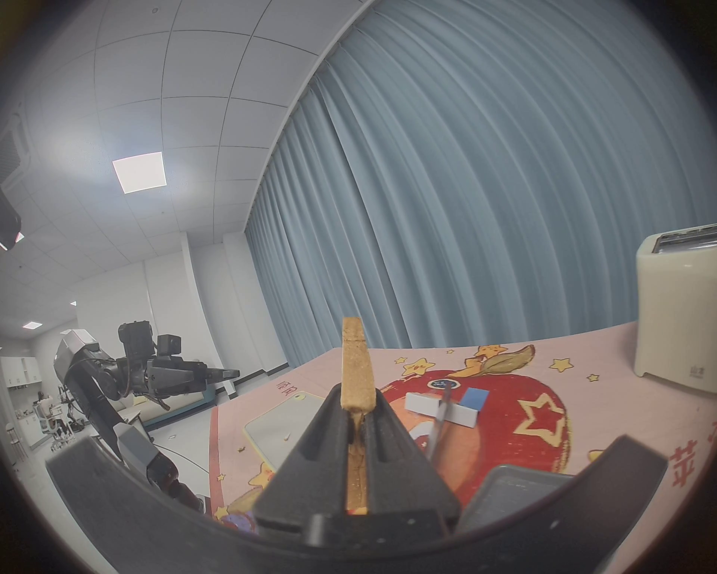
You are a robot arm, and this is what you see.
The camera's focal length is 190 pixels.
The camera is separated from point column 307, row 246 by 180 centimeters.
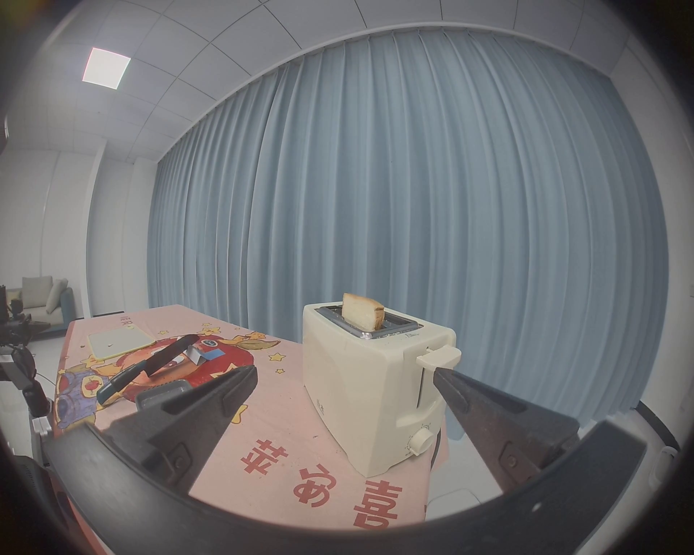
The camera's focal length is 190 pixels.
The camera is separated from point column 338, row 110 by 92 centimeters.
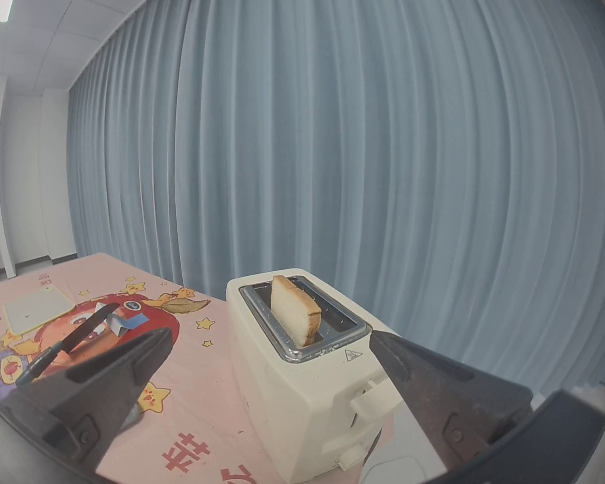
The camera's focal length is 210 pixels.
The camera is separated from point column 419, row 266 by 81 centimeters.
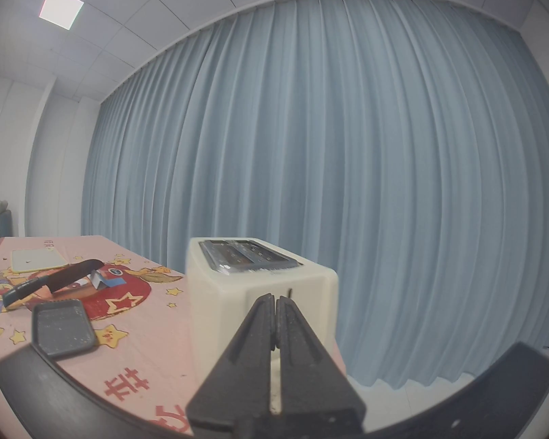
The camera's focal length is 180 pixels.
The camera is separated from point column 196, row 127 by 113 centimeters.
